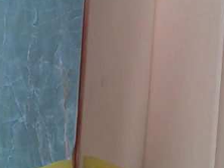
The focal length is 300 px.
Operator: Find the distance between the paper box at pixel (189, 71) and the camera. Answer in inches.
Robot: 7.3 inches
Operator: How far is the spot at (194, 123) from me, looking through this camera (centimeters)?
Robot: 18.6 centimeters
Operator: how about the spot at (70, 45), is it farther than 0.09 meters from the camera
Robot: Yes
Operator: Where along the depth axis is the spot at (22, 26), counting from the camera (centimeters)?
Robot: 25.3 centimeters
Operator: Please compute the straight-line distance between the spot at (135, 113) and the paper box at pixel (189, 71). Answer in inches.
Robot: 1.6 inches
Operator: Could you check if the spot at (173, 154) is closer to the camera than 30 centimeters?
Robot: Yes
